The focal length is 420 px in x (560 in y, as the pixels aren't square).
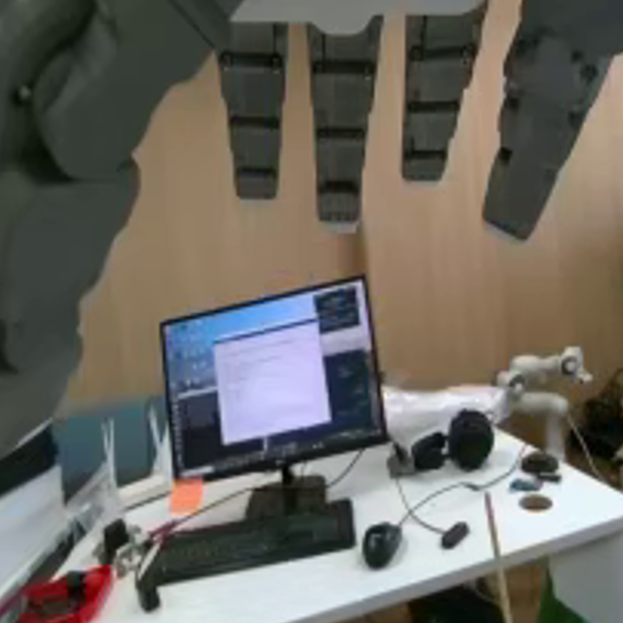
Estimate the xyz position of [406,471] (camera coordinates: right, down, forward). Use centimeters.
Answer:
(24.4, 30.9, 107.0)

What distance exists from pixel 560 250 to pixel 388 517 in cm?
245.7

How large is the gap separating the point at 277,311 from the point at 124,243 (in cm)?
180.9

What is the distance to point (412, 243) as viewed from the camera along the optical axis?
254.2 cm

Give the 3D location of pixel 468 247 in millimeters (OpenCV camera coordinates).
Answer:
(967, -300, 2586)

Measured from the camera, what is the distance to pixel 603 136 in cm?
277.6

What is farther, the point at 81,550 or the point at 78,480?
the point at 78,480

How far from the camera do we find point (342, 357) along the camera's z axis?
1046 millimetres

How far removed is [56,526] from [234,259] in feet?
5.25

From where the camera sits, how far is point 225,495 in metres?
1.15

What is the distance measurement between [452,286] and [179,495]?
2.01m

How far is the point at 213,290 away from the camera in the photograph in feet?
8.44

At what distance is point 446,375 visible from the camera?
2555 mm

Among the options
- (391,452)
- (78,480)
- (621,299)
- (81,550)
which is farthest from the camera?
(621,299)

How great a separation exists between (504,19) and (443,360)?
5.532 feet

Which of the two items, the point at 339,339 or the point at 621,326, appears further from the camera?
the point at 621,326

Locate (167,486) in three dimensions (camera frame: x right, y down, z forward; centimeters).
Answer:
(-44.6, 40.8, 129.8)

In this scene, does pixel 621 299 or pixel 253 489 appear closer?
pixel 253 489

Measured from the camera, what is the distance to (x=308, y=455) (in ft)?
3.36

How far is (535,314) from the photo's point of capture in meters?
2.73

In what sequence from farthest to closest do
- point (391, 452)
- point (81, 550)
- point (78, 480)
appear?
point (78, 480) → point (391, 452) → point (81, 550)

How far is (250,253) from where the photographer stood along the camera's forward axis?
259.8 centimetres

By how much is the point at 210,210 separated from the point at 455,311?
1572mm
